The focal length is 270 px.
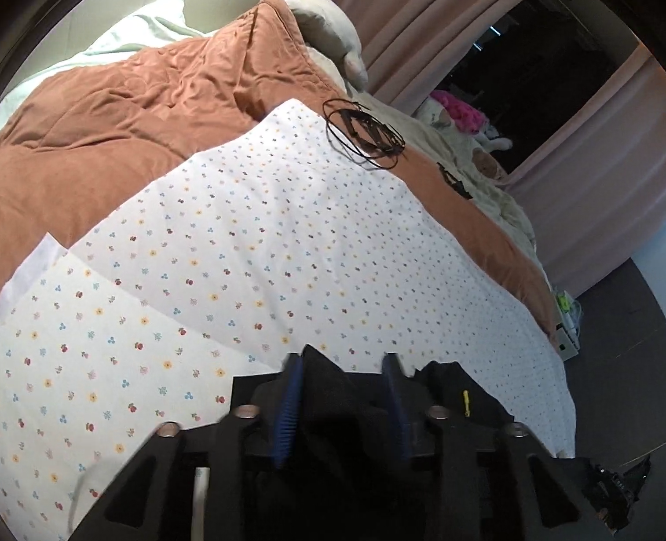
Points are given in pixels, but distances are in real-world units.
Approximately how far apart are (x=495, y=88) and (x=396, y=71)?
27.87 inches

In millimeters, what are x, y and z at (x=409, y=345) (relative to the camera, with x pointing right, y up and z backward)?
(105, -102, -350)

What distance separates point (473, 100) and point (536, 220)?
862 millimetres

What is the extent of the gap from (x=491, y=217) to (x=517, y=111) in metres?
1.166

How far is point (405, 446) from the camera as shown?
61 millimetres

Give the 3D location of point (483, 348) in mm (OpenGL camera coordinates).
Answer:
(290, -146, -447)

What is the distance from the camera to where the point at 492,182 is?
1120mm

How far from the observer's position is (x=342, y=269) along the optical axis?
0.368m

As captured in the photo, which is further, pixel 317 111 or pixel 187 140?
pixel 317 111

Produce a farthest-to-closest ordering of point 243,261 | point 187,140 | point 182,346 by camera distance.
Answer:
point 187,140 → point 243,261 → point 182,346

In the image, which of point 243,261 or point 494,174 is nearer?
point 243,261

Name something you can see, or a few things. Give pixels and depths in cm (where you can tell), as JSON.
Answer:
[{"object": "floral sheet", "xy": [259, 248], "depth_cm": 30.9}, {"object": "orange duvet", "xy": [117, 130]}, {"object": "black garment", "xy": [333, 407], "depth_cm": 10.5}, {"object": "yellow tag", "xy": [466, 402], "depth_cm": 30.6}]

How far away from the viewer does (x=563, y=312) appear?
1.212 meters

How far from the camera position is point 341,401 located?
0.107 m

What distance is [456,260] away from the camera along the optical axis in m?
0.551

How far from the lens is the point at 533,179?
109.2 cm

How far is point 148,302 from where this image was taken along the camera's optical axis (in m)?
0.199

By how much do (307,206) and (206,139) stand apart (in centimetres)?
20.6
